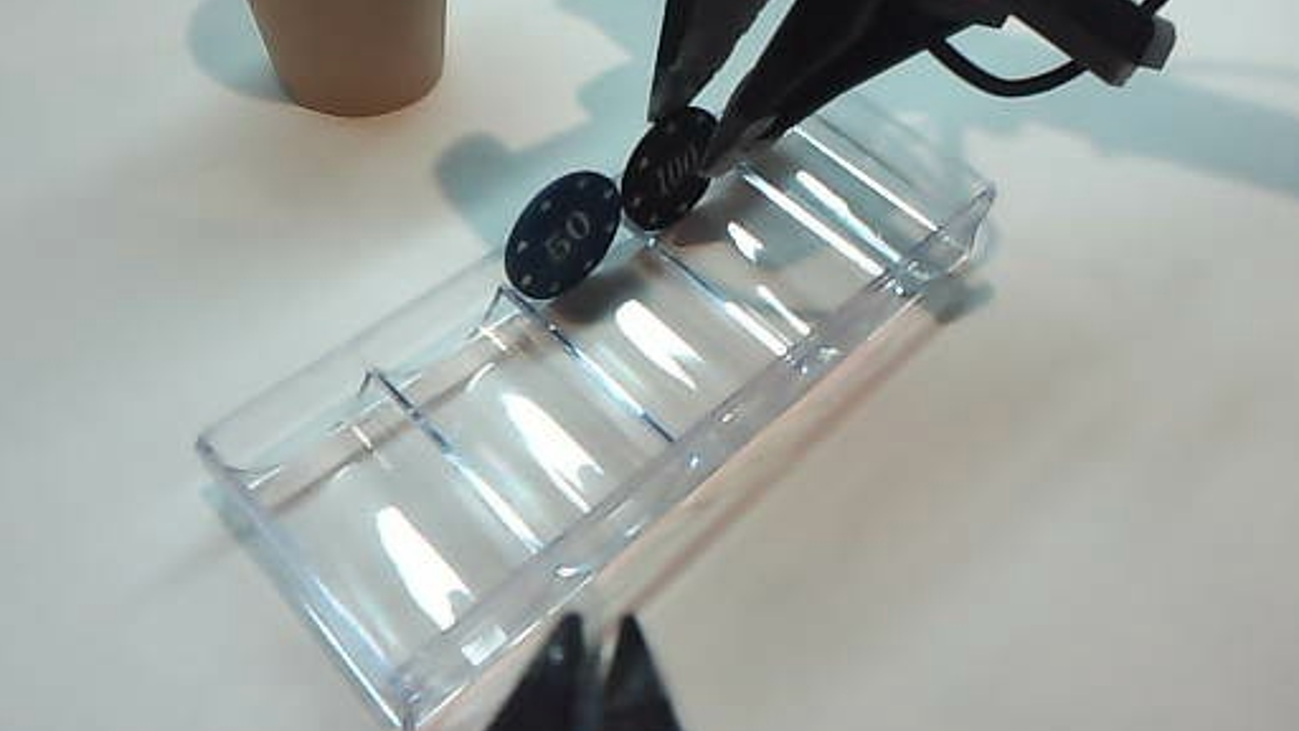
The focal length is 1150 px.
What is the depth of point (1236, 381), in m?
0.316
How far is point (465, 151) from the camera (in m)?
0.352
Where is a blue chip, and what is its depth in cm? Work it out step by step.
Location: (564, 234)
Edge pixels: (523, 289), (602, 178)
Size in pixels = √((602 - 523)² + (289 - 178)²) = 136 px
Actual size ≈ 3.6 cm
Depth = focal length · actual size / size in pixels = 1150 · 3.6 / 136 = 30.4 cm
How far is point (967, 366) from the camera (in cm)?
31.2
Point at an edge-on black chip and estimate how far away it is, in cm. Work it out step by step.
Location: (665, 184)
Edge pixels: (641, 227), (700, 109)
Size in pixels = √((700 - 641)² + (227 - 109)²) = 132 px
Actual size ≈ 3.7 cm
Depth = focal length · actual size / size in pixels = 1150 · 3.7 / 132 = 32.2 cm
